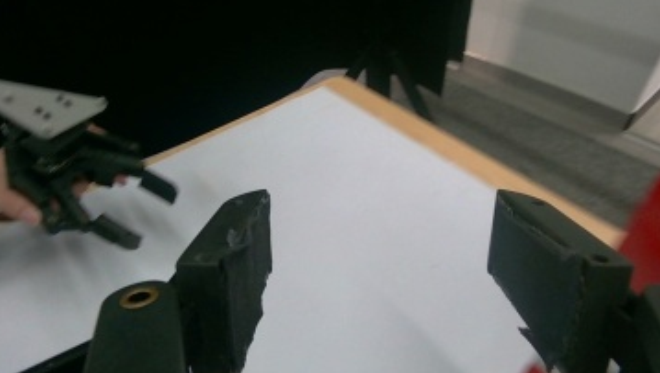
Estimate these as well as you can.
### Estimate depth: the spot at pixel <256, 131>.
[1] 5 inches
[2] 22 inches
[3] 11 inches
2

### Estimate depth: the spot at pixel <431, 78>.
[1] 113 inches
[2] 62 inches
2

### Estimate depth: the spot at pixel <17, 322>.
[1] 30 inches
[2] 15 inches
2

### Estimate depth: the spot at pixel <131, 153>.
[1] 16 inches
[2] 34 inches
1

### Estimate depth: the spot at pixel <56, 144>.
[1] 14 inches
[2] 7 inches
1

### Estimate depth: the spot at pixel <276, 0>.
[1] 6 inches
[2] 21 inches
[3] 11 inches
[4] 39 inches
4

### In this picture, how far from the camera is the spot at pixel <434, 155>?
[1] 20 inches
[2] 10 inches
1

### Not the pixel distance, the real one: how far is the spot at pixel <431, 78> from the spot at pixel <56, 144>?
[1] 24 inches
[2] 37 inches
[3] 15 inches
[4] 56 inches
4

